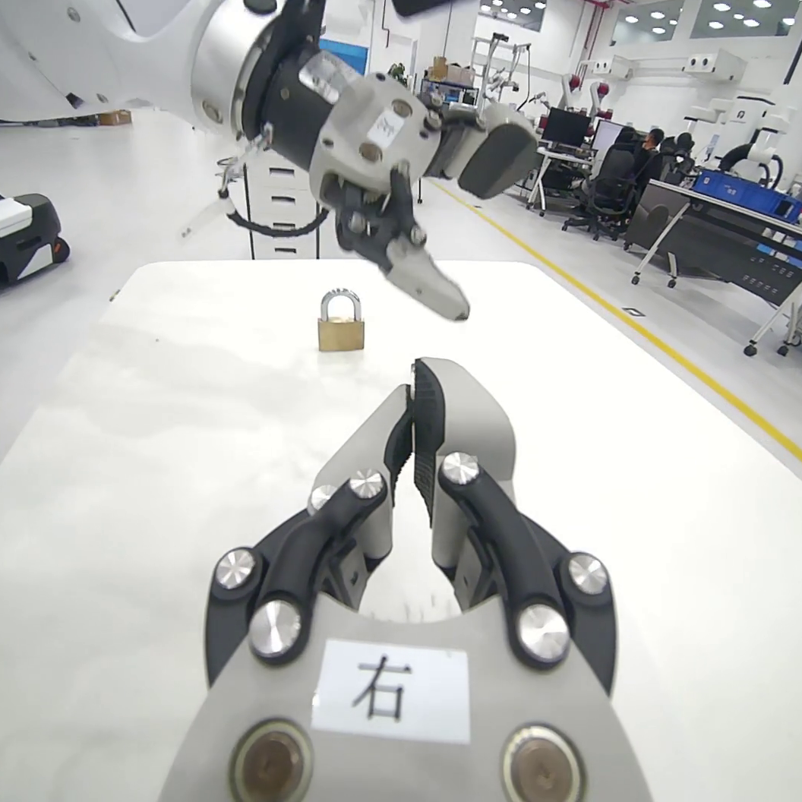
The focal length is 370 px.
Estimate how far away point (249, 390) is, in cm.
30.2
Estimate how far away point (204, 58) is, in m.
0.16
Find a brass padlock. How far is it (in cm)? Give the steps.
Location: (336, 333)
Opposite edges: (319, 320), (362, 320)
Apparent size = 362 - 319 = 43 px
Actual size ≈ 4.1 cm
Distance from the camera = focal length × actual size / apparent size = 370 × 4.1 / 43 = 35.3 cm
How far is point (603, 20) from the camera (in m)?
4.93
